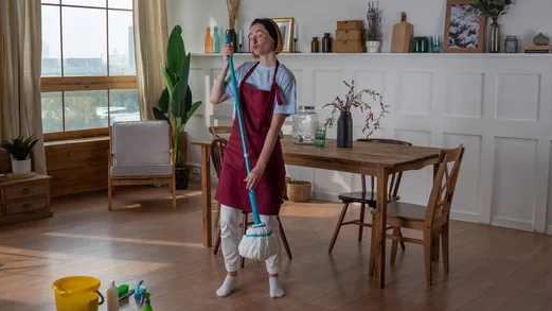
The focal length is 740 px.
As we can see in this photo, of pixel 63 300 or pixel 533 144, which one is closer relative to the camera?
pixel 63 300

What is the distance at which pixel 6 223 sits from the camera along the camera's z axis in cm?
590

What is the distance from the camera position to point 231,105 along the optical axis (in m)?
7.70

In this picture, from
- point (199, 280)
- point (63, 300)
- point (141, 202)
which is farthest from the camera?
point (141, 202)

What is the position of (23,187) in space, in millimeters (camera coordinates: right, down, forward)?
(-2047, 258, 6031)

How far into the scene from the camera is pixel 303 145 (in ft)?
16.3

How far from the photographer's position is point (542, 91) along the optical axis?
5.66m

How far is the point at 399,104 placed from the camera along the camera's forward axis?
645 centimetres

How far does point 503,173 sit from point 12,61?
14.0 ft

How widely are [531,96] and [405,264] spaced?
187cm

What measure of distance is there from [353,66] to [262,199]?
2970 millimetres

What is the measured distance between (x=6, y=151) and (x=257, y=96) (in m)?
3.23

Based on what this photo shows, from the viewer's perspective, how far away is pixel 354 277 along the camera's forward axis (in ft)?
14.9

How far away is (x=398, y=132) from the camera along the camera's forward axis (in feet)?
21.3

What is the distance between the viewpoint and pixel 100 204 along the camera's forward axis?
6775 mm

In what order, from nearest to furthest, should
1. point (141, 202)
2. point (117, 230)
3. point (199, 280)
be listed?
point (199, 280) < point (117, 230) < point (141, 202)

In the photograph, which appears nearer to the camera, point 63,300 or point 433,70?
point 63,300

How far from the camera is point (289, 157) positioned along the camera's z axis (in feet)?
15.3

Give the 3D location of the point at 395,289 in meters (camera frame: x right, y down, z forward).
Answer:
(0.70, 0.79, 4.32)

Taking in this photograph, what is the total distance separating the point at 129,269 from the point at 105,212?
71.8 inches

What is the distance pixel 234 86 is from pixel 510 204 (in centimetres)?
295

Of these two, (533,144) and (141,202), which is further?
(141,202)

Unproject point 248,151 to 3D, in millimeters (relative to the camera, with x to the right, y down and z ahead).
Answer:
(-151, -23, 4059)
